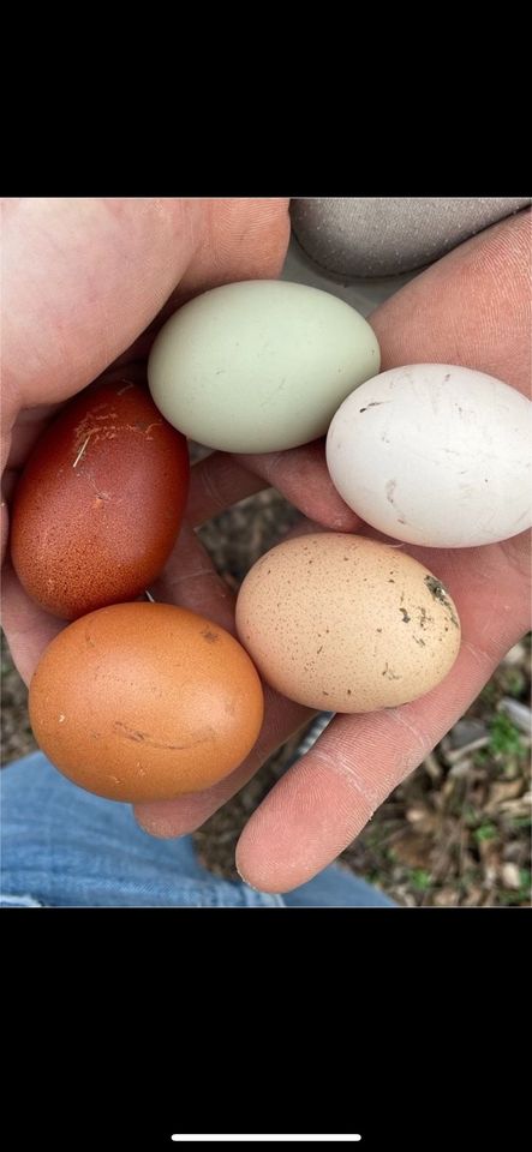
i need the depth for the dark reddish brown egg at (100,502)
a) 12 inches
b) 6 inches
a

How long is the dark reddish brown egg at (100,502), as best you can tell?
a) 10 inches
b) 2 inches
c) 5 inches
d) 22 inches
b

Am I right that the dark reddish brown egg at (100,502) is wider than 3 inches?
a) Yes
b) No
b

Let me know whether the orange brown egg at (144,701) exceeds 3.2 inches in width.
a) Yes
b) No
b

